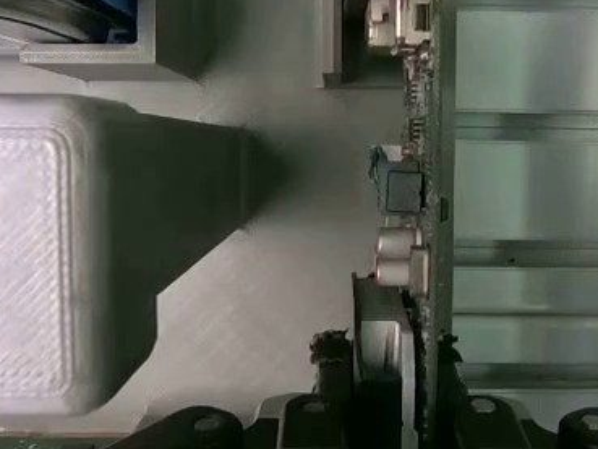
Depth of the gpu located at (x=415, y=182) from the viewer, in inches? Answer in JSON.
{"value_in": 5.1}
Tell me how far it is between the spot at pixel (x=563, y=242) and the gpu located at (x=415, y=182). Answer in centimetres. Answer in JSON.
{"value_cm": 8.7}
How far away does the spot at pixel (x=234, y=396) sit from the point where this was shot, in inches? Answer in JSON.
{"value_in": 8.0}
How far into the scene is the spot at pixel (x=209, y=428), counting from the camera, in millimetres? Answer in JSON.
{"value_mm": 105}
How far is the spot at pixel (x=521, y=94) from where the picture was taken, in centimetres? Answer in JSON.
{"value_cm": 18.8}
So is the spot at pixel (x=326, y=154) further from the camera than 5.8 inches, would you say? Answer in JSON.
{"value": true}
